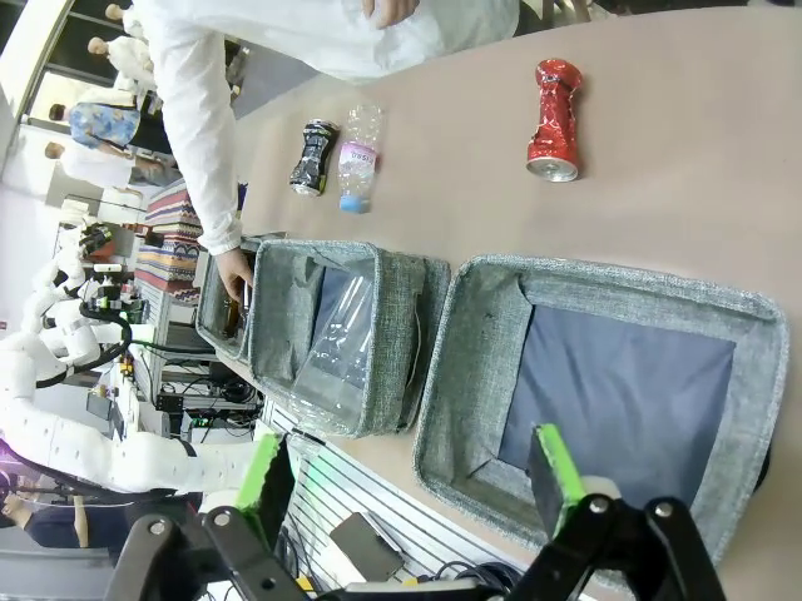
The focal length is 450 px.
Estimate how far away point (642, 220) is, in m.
0.369
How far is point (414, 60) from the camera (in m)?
0.679
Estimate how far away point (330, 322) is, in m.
0.683
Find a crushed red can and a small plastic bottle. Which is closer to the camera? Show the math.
Crushed red can: at (553, 144), depth ≈ 39.7 cm
Small plastic bottle: at (364, 128), depth ≈ 67.7 cm
Comparison: 39.7 < 67.7
Closer: crushed red can
